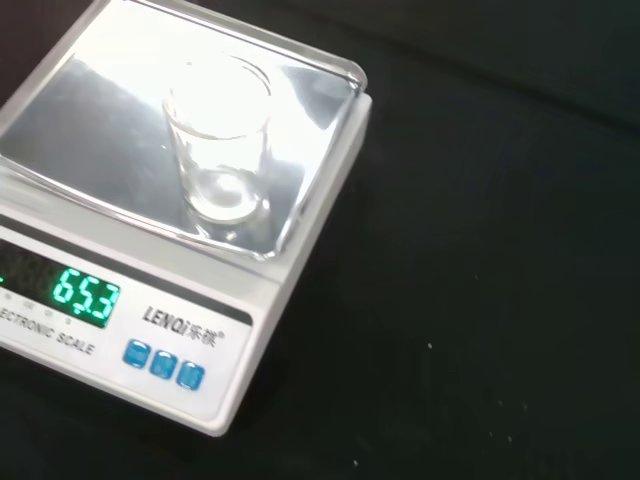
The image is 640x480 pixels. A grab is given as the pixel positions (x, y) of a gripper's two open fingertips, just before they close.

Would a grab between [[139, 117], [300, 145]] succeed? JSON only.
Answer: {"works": true}

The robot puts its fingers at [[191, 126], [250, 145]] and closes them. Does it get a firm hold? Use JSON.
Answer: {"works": false, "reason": "too_narrow"}

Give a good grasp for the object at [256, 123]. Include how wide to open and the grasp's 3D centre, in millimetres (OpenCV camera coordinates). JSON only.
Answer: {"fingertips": [[145, 136], [290, 132]], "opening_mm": 74, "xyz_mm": [-53, -55, 317]}

